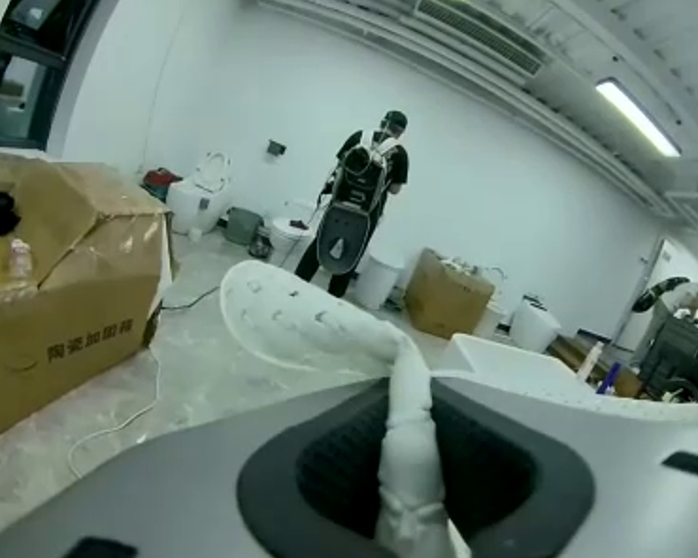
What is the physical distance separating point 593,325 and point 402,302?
323.9 cm

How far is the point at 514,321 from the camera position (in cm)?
324.4

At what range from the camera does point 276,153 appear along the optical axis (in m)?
2.77

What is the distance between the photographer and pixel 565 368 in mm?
1167

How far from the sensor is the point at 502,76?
2.04 m

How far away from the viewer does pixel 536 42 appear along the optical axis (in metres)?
1.46

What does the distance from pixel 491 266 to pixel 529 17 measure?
2.64 m

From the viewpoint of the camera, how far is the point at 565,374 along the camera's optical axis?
1133mm

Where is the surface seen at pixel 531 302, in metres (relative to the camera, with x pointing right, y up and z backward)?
(2.265, -0.351, -3.123)

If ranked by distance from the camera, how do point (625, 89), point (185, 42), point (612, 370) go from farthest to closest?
point (185, 42) > point (625, 89) > point (612, 370)

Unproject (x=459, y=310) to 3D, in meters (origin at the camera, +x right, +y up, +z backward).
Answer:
(0.986, -0.299, -2.442)

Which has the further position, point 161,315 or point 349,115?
point 349,115

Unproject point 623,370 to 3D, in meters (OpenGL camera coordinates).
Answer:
(3.225, -1.249, -2.435)

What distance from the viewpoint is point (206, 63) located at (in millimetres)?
2336

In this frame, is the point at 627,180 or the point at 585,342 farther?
the point at 585,342

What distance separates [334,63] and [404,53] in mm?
740

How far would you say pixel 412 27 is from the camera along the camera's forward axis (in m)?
1.93

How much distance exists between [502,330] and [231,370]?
3218 millimetres

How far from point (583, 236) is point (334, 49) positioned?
387.4 cm

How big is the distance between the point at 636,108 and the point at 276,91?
3339mm

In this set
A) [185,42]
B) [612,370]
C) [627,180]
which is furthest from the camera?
[627,180]

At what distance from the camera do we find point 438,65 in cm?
236.9

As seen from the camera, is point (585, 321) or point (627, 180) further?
point (585, 321)
